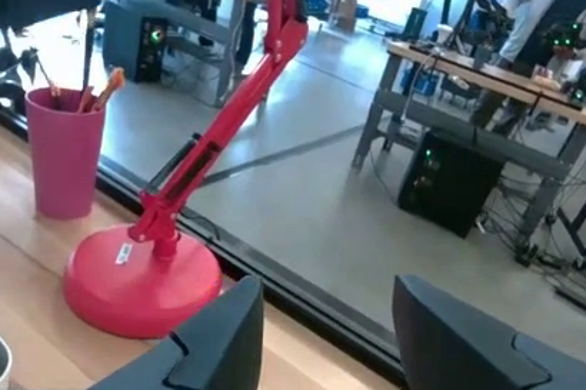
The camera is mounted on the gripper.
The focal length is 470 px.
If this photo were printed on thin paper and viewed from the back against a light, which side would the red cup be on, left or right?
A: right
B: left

A

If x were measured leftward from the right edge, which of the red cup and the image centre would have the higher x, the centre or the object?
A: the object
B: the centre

A

